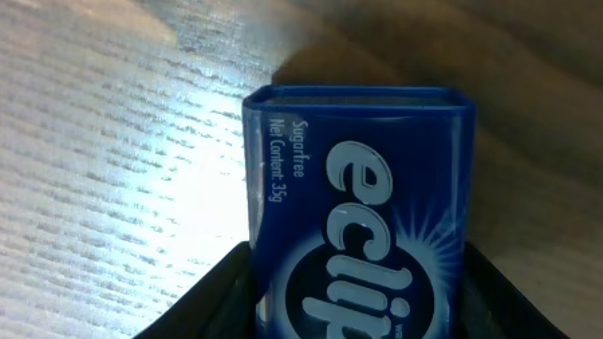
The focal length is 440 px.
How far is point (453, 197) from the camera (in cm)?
7.2
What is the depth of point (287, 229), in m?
0.074
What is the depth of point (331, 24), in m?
0.089
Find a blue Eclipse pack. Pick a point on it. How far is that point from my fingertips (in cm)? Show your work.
Where the fingertips would meet: pixel (347, 265), depth ≈ 9.5 cm
Blue Eclipse pack: pixel (361, 192), depth ≈ 7.2 cm
Forward = object depth - fingertip depth = 7.2 - 9.5 = -2.3 cm
Right of the fingertips ≈ 0.2 cm
Down from the fingertips ≈ -2.0 cm
Total distance = √(forward² + right² + down²) = √((-2.3)² + 0.2² + (-2.0)²) = 3.1 cm
